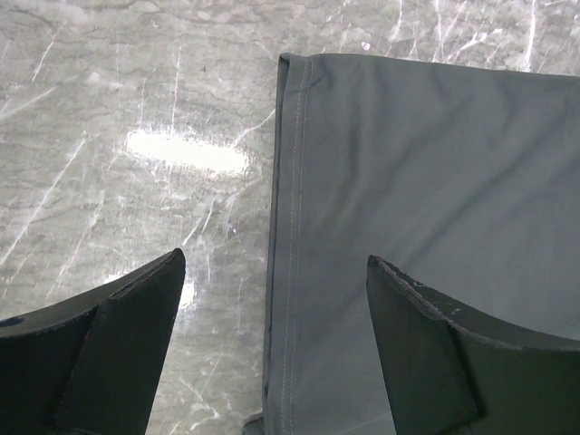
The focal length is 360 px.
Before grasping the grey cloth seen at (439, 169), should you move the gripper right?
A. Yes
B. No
A
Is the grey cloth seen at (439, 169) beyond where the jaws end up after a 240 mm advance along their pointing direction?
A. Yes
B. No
B
